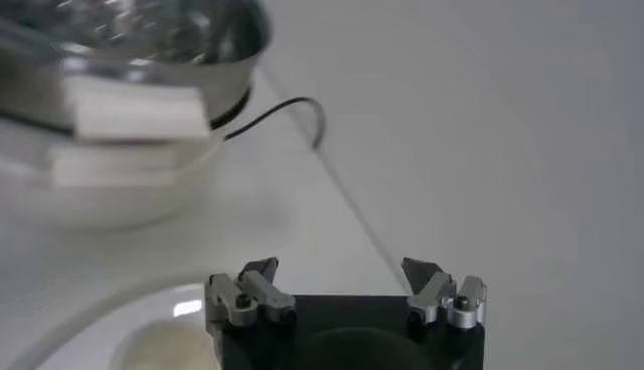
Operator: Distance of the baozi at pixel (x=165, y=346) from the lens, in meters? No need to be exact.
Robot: It's roughly 0.29 m from the lens.
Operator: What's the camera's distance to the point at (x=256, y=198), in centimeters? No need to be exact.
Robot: Roughly 46 cm from the viewpoint.
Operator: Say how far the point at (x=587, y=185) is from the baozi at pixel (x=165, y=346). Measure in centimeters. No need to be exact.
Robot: That's roughly 43 cm.
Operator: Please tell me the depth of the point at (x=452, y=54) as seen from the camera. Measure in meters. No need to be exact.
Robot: 0.43 m, roughly.
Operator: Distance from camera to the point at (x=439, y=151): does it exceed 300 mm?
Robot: Yes
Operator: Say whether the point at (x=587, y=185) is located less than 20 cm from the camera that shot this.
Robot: No
